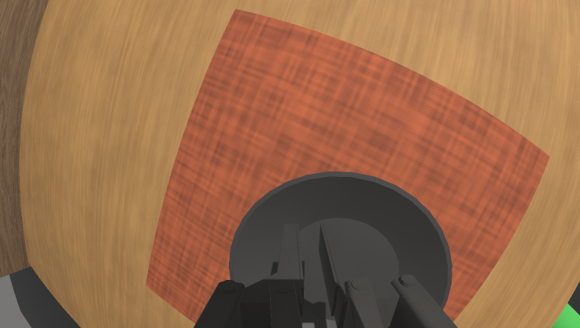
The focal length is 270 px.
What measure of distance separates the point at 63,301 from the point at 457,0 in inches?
27.27

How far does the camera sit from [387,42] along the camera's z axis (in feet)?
0.520

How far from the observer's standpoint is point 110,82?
231mm

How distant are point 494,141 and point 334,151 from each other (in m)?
0.113

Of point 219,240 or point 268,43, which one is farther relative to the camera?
point 219,240

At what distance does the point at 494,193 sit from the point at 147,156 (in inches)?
11.06

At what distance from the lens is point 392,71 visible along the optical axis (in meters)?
0.160

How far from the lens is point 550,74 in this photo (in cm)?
12.3

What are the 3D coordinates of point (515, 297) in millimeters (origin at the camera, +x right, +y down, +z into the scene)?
(181, 105, 142)

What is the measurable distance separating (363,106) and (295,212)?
0.083 meters

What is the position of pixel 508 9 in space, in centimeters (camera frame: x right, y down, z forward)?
(16.0, -11.5, 12.8)

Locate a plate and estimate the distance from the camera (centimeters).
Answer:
(367, 232), 16.9 centimeters

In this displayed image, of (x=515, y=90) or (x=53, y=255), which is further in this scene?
(x=53, y=255)

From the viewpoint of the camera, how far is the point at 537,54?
0.125m

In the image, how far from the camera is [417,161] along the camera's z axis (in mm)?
160

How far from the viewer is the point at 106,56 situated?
0.761ft

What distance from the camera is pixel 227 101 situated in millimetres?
194
